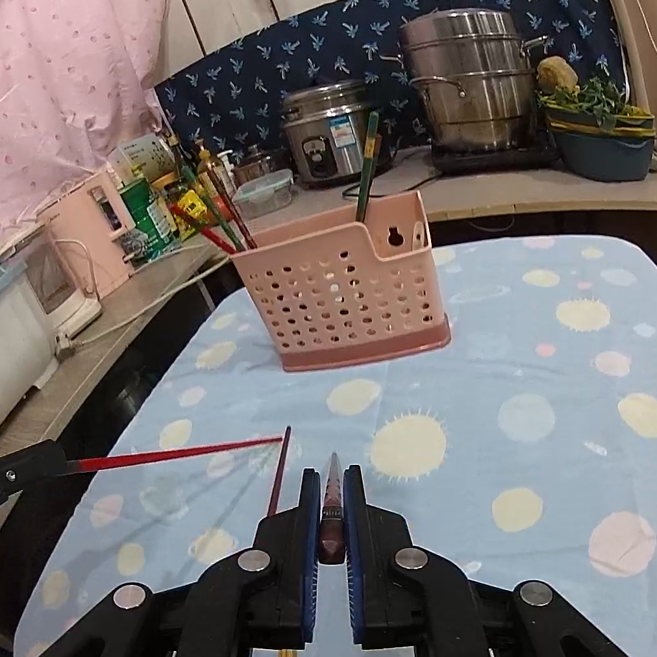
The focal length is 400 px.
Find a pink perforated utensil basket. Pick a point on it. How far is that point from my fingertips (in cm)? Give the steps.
Where the fingertips would meet: at (336, 493), depth ≈ 12.9 cm
Pink perforated utensil basket: at (339, 290), depth ≈ 36.8 cm
Ahead = object depth - fingertip depth = 36.8 - 12.9 = 23.9 cm
Right of the fingertips ≈ 0.4 cm
Down from the fingertips ≈ -12.2 cm
Total distance = sqrt(ahead^2 + right^2 + down^2) = sqrt(23.9^2 + 0.4^2 + (-12.2)^2) = 26.8 cm
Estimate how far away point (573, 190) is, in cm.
56.2
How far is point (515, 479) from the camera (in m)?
0.26
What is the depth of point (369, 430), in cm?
34.3
